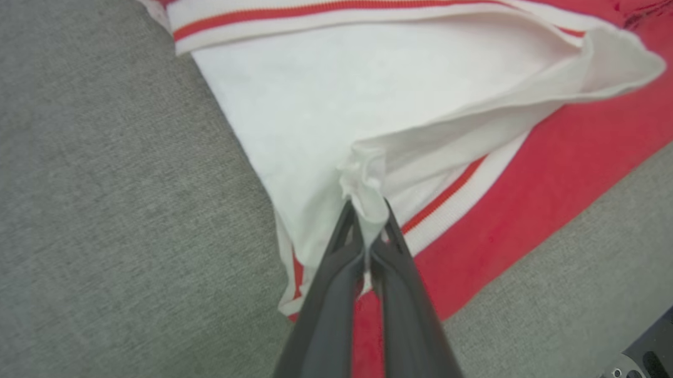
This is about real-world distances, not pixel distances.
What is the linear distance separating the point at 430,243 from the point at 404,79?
0.221 ft

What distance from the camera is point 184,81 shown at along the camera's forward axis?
12.3 cm

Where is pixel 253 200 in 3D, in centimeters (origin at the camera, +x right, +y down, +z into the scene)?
(-3.2, 0.4, 12.1)

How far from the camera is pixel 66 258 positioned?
114mm

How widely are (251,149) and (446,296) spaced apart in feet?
0.323

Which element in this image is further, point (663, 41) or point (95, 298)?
point (663, 41)

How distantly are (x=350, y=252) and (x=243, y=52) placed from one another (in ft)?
0.286

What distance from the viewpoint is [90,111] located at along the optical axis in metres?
0.120

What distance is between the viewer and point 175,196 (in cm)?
11.9

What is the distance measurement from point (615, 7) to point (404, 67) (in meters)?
0.118

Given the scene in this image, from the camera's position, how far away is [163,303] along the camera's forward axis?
0.116 meters

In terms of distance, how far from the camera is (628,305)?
0.136 m

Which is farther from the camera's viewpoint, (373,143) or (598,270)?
(598,270)

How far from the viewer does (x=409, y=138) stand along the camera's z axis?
11.3 cm

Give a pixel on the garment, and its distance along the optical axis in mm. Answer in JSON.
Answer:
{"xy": [549, 152], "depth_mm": 130}

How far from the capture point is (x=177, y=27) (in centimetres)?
11.3

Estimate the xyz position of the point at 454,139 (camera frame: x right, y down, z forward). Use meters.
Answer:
(0.047, -0.020, 0.119)

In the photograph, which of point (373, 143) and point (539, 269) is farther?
point (539, 269)
